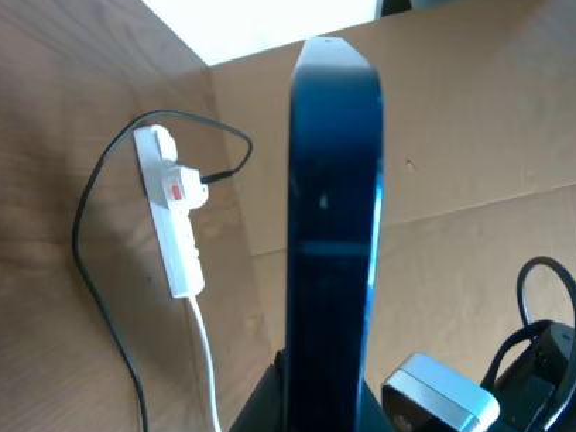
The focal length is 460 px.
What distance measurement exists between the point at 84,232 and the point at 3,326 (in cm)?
12.3

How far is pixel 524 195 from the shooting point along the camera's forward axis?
86.5 cm

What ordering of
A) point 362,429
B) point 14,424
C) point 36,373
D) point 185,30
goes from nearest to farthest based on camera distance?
point 362,429 → point 14,424 → point 36,373 → point 185,30

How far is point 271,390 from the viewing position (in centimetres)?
7.9

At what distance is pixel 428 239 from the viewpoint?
0.907 metres

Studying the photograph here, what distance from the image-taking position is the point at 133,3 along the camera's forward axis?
0.651m

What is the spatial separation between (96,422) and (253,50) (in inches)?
30.78

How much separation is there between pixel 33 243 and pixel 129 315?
13.4 cm

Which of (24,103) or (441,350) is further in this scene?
(441,350)

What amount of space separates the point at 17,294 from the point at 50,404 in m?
0.079

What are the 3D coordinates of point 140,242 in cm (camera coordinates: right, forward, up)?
(-15.8, 50.5, -2.9)

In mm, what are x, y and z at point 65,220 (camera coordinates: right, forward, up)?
(-181, 387, -4)

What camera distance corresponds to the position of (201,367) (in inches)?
23.33

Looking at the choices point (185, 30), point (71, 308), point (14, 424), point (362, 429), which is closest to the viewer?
point (362, 429)

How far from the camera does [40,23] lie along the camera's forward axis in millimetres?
418

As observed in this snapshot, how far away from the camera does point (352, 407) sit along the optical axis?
2.33 inches

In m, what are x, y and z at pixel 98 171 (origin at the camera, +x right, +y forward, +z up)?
(-0.180, 0.450, 0.042)

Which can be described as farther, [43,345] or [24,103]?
[24,103]

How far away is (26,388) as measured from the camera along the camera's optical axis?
30.3 cm

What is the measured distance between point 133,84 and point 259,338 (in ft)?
1.744

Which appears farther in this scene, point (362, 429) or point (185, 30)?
point (185, 30)

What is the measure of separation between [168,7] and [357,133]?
78.3 cm

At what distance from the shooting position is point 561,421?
0.219 m
